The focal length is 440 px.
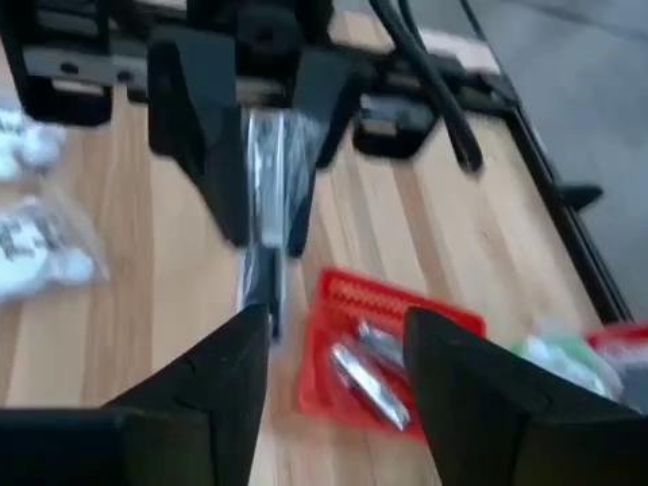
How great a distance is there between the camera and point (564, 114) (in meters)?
2.69

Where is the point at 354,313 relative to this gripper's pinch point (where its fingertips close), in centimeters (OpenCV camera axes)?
(2.3, 4.2, 27.4)

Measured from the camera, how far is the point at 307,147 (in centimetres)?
15.1

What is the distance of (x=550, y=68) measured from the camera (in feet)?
9.64

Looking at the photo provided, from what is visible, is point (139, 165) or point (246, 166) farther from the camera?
point (139, 165)

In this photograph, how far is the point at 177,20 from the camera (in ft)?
0.51

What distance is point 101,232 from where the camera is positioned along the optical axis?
0.35 metres

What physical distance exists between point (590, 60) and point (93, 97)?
12.549 feet

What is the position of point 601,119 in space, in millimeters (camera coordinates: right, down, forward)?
(1720, -768, 2825)

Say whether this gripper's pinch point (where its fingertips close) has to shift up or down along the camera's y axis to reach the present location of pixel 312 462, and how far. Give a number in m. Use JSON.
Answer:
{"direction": "down", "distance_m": 0.144}

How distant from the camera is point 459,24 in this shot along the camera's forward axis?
2854 mm

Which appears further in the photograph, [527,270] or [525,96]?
[525,96]

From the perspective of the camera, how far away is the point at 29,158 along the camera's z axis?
13.29 inches

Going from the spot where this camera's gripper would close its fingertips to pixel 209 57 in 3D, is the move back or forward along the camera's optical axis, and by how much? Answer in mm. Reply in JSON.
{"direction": "forward", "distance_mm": 38}

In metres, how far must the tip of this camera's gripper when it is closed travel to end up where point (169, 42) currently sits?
0.11

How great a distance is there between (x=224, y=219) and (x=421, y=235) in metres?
0.37

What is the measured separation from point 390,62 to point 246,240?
0.366 ft

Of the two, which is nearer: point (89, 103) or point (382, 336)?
point (89, 103)

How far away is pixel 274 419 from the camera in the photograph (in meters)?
0.33

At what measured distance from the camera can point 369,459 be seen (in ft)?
1.12

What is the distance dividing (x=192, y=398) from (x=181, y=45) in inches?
4.97

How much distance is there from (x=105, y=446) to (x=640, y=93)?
13.235 ft

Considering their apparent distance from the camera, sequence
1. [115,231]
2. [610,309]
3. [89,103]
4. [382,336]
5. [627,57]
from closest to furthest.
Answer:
1. [89,103]
2. [115,231]
3. [382,336]
4. [610,309]
5. [627,57]

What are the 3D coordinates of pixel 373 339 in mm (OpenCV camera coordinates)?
(42, 83, 380)

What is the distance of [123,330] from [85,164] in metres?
0.16

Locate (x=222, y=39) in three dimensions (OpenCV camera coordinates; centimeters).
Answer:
(-3.5, -7.0, 14.9)

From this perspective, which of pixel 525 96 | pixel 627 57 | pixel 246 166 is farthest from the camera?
pixel 627 57
